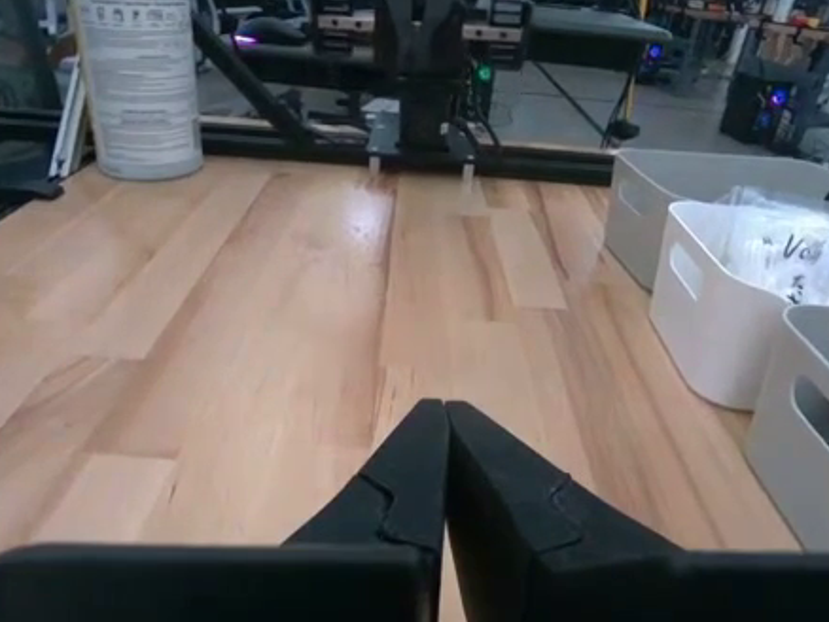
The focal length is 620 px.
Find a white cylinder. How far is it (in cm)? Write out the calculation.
Position in the image: (139, 78)
Opposite edges: (85, 79), (193, 73)
Size in pixels = sqrt((193 - 85)**2 + (79 - 73)**2) = 108 px
Real size ~ 9.9 cm
Distance from the camera = focal length * real size / size in pixels = 620 * 9.9 / 108 = 56.8 cm
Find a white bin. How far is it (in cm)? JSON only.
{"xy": [723, 333], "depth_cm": 34.2}
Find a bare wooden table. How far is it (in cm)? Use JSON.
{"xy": [212, 333], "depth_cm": 38.9}
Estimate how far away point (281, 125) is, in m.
0.698
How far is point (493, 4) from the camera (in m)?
0.496
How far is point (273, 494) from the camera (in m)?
0.279
